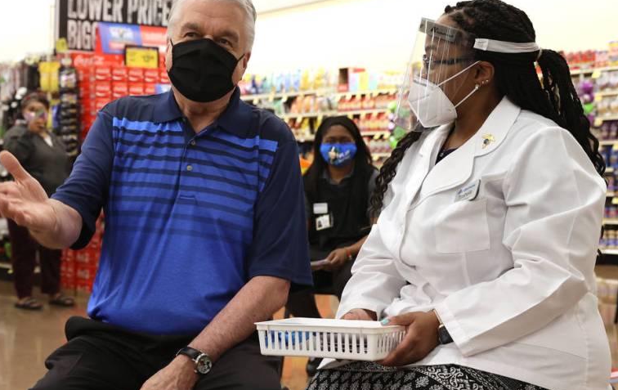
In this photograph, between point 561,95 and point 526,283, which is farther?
point 561,95

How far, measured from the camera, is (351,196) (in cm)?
423

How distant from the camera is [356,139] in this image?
4375mm

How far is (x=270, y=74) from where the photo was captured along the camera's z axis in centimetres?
1164

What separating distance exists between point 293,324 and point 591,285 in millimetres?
656

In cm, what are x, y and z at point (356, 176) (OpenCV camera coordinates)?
(25, -10, 431)

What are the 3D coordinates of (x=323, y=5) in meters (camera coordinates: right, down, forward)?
(0.22, -2.94, 12.31)

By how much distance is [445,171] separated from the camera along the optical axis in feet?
6.08

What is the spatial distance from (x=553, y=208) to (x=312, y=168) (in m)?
2.85

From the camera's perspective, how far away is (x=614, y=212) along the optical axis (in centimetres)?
878

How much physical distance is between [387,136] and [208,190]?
785 cm

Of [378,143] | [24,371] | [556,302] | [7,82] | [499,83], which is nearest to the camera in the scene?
[556,302]

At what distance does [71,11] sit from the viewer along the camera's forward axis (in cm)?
774

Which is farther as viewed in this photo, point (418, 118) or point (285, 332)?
point (418, 118)

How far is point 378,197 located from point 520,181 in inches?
21.8

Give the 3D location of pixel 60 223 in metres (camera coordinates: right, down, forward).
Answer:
(-0.55, 0.06, 1.76)

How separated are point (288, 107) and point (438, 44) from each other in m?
8.94

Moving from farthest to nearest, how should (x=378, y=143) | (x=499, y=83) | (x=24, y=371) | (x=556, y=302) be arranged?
(x=378, y=143)
(x=24, y=371)
(x=499, y=83)
(x=556, y=302)

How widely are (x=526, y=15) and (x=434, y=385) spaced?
0.93 meters

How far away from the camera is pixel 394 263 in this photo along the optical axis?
2.00m

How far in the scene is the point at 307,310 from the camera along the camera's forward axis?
404 cm

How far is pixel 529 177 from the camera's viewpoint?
67.0 inches

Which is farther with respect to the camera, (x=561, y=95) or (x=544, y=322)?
(x=561, y=95)
